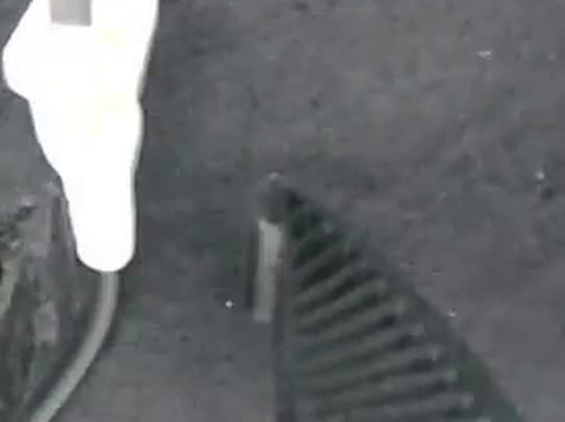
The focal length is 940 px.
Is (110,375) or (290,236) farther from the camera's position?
(110,375)

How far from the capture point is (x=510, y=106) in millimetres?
133

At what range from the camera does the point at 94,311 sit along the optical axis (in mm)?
141

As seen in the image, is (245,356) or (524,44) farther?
(245,356)

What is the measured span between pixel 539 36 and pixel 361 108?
0.97 inches

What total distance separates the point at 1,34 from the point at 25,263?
0.030 metres

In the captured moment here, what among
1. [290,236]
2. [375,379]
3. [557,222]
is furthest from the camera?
[557,222]

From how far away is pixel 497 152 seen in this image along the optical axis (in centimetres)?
13.7

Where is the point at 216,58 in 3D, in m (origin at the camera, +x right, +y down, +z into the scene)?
(-0.009, -0.020, 0.123)

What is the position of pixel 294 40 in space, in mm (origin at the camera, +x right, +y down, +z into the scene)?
(2, -22, 123)

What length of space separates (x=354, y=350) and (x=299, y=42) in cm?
4.3

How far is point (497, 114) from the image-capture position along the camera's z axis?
13.3 cm

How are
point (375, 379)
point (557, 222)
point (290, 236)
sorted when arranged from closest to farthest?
point (375, 379)
point (290, 236)
point (557, 222)

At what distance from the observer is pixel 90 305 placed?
0.141 meters

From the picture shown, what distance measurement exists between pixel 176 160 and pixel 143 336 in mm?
30

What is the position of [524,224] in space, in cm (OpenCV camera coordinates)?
(3.4, 0.2, 14.4)

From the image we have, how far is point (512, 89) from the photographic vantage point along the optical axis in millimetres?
132

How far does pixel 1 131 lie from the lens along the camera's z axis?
12.4 cm

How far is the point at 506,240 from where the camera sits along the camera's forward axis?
5.70 inches

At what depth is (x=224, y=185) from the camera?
0.133 metres

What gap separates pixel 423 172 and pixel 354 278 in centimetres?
3.1

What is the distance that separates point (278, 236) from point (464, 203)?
0.112 feet

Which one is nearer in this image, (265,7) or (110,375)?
(265,7)
